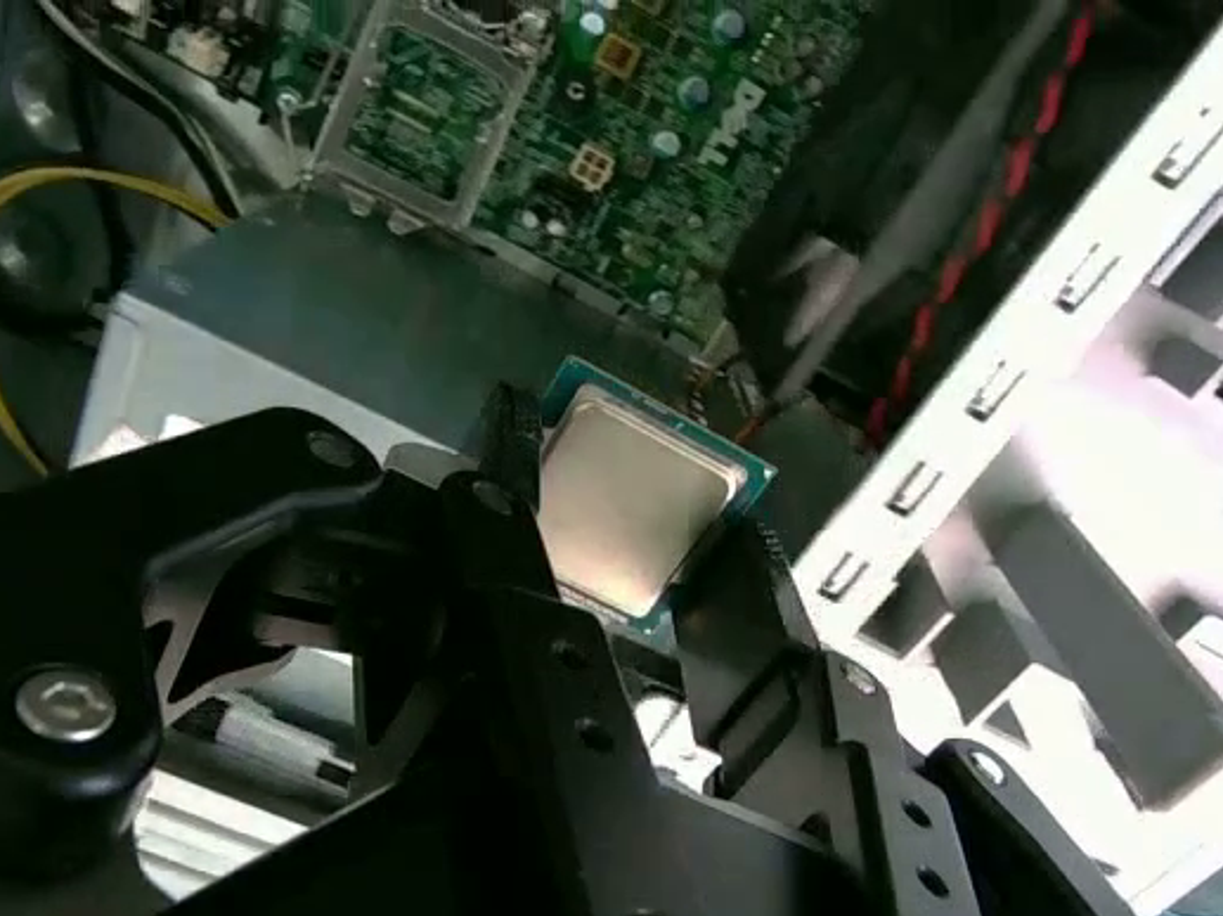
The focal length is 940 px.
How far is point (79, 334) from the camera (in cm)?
33.8
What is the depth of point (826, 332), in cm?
17.2
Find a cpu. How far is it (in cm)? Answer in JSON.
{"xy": [620, 495], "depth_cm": 14.9}
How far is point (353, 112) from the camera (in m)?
0.281
